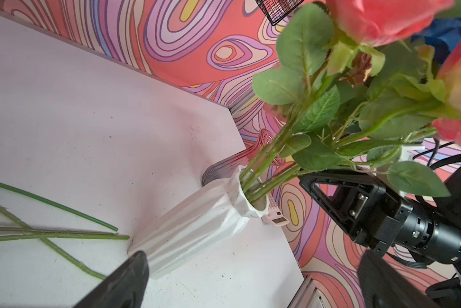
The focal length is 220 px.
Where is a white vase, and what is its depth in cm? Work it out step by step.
Location: (214, 213)
Edges: (181, 201), (211, 247)
Size in the image = √((211 − 181)² + (247 − 201)²) = 55 px
Actual size ≈ 7.5 cm
Distance from the camera = focal length × actual size / size in the image = 220 × 7.5 / 55 = 30.0 cm
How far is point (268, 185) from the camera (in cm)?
26.6
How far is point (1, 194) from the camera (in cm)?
27.4
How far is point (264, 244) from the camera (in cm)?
67.6
